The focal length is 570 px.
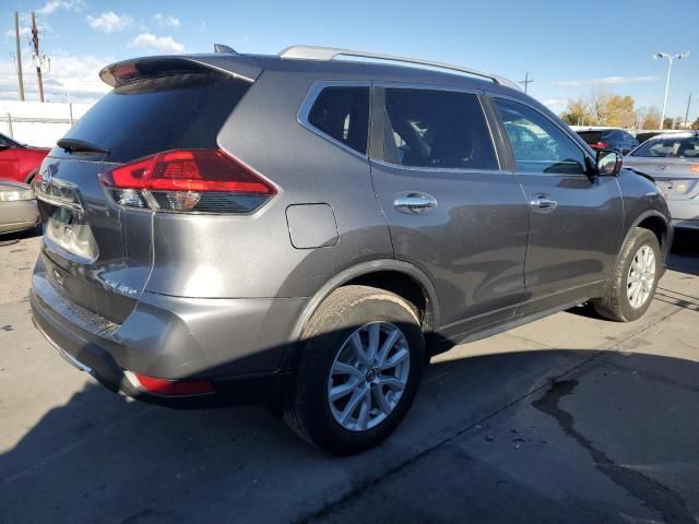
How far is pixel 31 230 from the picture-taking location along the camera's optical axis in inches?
342

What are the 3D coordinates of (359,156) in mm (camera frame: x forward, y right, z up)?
(2645, 48, 490)

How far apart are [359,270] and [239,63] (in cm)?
104

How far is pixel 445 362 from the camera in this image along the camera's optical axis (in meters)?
3.86

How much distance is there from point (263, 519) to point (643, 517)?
1576 millimetres

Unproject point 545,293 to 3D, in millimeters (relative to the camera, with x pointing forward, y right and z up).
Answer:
(3713, 1280, -203)

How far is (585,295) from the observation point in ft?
13.5

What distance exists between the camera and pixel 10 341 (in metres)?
4.17

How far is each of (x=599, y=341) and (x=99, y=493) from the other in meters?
3.55

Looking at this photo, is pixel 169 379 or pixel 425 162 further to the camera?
pixel 425 162

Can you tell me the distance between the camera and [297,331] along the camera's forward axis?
2.41 meters

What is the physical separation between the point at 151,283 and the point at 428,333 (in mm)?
1488

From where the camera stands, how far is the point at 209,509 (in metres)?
2.42

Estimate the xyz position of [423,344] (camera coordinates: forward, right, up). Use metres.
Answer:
(2.93, 0.38, -0.43)

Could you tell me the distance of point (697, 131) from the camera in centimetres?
823

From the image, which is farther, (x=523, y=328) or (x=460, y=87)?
(x=523, y=328)

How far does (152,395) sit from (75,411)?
4.05ft

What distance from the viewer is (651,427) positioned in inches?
121

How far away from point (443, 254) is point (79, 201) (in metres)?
1.73

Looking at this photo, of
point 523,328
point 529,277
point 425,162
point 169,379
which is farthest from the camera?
point 523,328

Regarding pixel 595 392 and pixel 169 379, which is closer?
pixel 169 379

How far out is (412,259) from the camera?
9.02ft

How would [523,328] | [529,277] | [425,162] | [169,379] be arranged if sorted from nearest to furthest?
1. [169,379]
2. [425,162]
3. [529,277]
4. [523,328]
